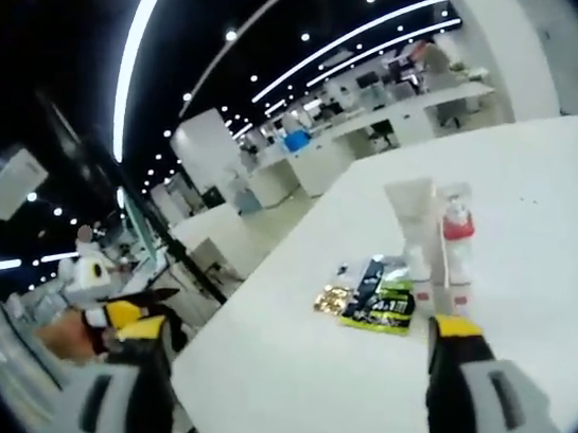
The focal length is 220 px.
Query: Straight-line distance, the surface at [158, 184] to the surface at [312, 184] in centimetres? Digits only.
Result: 370
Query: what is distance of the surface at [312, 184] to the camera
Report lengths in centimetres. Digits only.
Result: 303
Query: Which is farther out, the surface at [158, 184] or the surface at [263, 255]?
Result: surface at [158, 184]
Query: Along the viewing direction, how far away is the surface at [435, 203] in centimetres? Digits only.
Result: 19
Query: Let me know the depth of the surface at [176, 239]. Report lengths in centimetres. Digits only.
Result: 74
